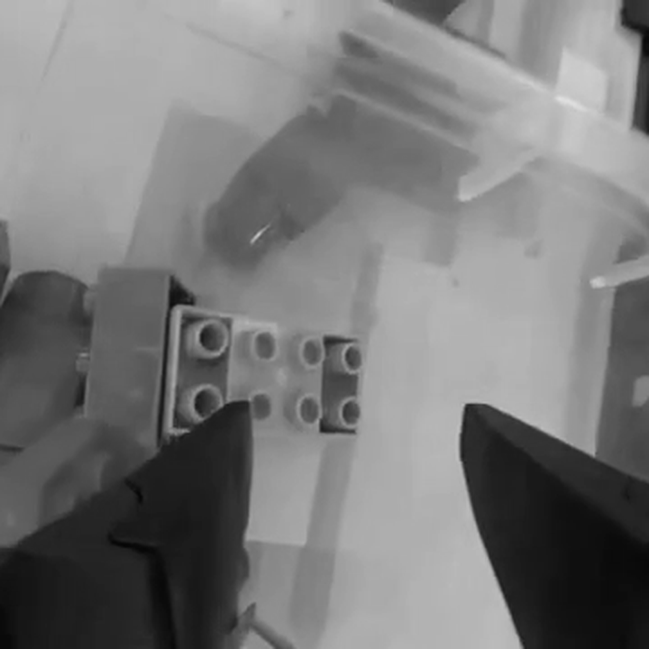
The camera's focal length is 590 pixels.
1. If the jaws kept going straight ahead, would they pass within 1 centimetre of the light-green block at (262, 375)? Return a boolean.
false
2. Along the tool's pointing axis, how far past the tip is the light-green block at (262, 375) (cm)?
approximately 5.0 centimetres
